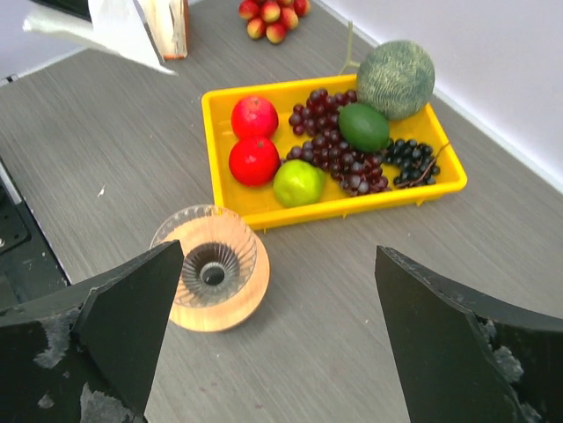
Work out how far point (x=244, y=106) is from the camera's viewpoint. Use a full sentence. In camera coordinates, point (x=244, y=106) has a depth of 54.3 centimeters.
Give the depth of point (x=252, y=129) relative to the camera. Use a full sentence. Point (x=252, y=129) appears at a camera distance of 54.0 centimeters.
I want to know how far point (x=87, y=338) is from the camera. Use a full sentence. Point (x=87, y=338) sits 7.9 centimeters from the camera.
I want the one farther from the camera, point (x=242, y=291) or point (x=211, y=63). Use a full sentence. Between point (x=242, y=291) and point (x=211, y=63), the object deeper in the scene is point (x=211, y=63).
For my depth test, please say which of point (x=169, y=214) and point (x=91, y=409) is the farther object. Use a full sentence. Ranking point (x=169, y=214) and point (x=91, y=409) by depth, the farther comes out as point (x=169, y=214).
